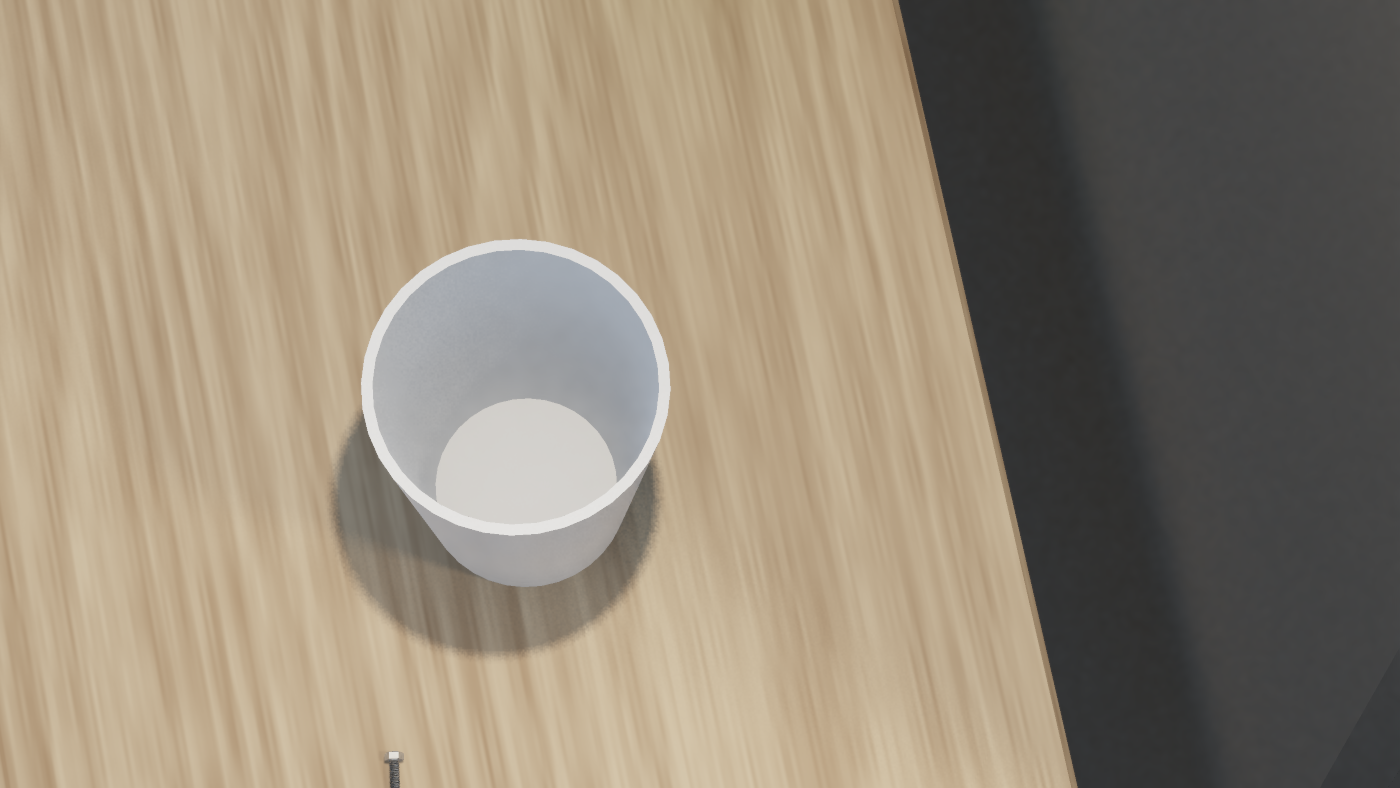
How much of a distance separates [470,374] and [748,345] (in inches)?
3.39

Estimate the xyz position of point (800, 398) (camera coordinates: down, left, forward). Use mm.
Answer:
(1, -29, 1466)

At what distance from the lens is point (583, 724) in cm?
143.9

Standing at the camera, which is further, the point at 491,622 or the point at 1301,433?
the point at 491,622

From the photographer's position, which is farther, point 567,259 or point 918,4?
point 918,4

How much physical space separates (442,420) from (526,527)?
0.337 feet

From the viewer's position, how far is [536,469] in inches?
57.31

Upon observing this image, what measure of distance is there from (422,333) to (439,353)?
0.065ft

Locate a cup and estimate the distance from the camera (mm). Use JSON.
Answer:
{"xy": [517, 405], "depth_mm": 1461}

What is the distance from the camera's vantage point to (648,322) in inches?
53.74

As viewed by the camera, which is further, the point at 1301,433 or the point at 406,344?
the point at 406,344

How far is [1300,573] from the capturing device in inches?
48.93

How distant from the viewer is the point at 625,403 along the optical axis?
1.42 m

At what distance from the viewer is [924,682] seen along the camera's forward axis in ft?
4.73

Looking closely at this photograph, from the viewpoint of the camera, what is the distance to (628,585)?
1.45 meters

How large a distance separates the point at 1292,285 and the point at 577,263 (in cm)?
25.5

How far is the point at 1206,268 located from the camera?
4.247 feet

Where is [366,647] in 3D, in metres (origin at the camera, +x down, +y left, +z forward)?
(0.072, 0.094, 1.445)
